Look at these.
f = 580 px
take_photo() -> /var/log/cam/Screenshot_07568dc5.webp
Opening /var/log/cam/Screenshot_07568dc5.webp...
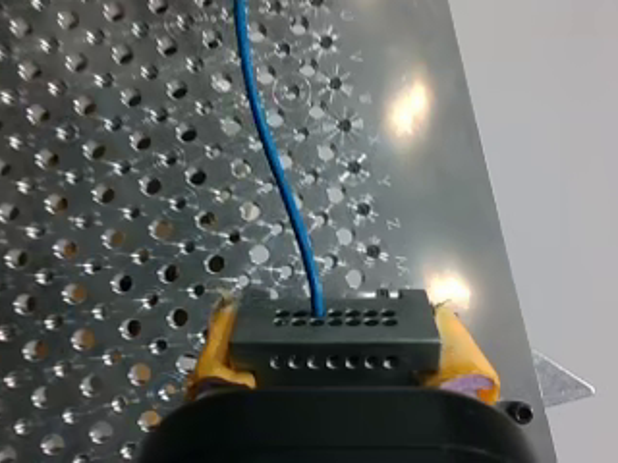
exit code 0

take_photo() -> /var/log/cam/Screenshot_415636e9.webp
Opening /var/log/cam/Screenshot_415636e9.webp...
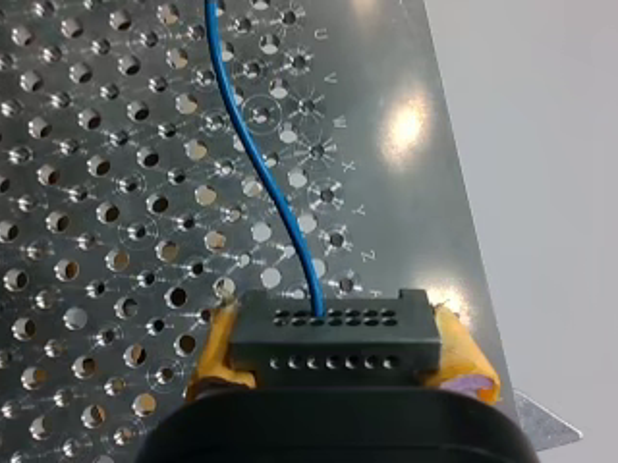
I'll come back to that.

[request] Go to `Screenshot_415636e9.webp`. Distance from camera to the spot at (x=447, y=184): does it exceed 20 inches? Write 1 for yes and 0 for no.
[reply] 0
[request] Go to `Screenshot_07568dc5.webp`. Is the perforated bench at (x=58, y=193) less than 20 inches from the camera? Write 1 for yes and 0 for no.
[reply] 1
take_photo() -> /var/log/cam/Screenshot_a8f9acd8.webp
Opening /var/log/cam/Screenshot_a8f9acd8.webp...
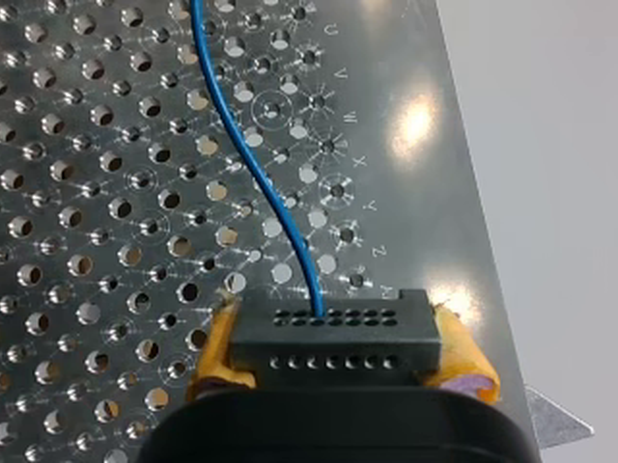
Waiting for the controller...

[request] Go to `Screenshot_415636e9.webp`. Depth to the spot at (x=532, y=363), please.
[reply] 10.4 inches
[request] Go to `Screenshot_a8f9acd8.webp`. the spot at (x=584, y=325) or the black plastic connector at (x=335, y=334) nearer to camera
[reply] The black plastic connector at (x=335, y=334)
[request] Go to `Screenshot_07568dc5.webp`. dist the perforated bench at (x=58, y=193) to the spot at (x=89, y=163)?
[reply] 0.7 inches
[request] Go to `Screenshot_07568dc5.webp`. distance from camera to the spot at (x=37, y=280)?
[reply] 9.9 inches
